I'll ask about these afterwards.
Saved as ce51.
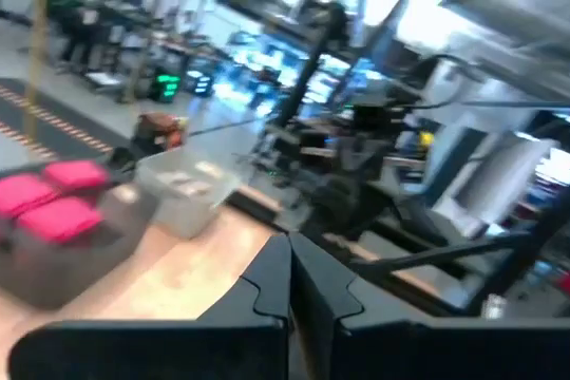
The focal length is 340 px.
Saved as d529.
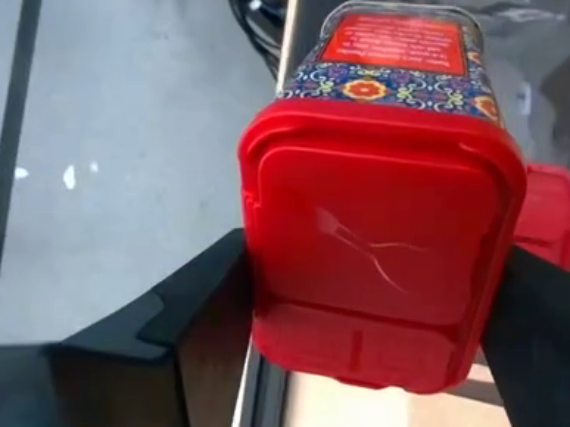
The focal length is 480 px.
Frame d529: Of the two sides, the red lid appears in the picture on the right.
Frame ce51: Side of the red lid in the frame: left.
